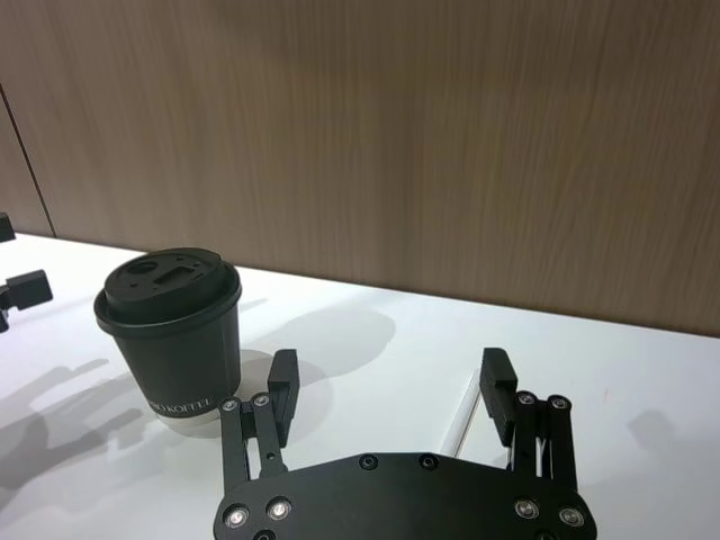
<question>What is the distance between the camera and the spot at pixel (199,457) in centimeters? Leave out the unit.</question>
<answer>28.5</answer>
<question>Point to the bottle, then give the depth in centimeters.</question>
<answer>no bottle in view</answer>
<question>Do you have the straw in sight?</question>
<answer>yes</answer>
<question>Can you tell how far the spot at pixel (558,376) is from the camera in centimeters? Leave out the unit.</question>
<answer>34.7</answer>
